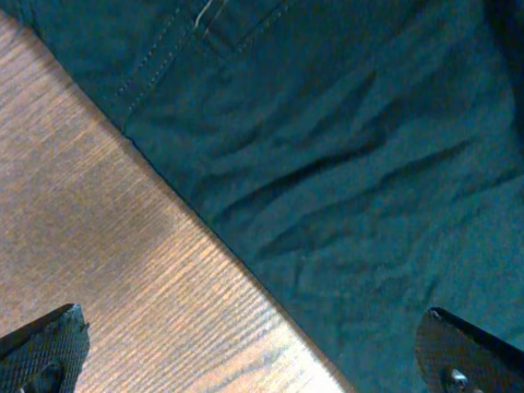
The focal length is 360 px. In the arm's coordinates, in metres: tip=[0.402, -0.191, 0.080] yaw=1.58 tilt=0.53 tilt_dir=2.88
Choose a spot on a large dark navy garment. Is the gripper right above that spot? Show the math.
Large dark navy garment: at (369, 131)
Where the gripper would land: (224, 276)
Offset right in the picture ≈ 0.083 m
Offset up in the picture ≈ 0.081 m
Picture right, in the arm's axes = (cos(yaw), sin(yaw)) = (cos(1.58), sin(1.58)) = (-0.009, 1.000)
Picture up, in the arm's axes = (-sin(yaw), cos(yaw)) = (-1.000, -0.009)
Move = offset right × picture right + offset up × picture up = 0.083 × (-0.009, 1.000) + 0.081 × (-1.000, -0.009) = (-0.082, 0.082) m
New position = tip + move = (0.402, -0.191) + (-0.082, 0.082) = (0.320, -0.109) m
Length of the move = √((-0.082)² + 0.082²) = 0.116 m
Lined up (within 0.02 m)? 0.116 ≥ 0.02, so no
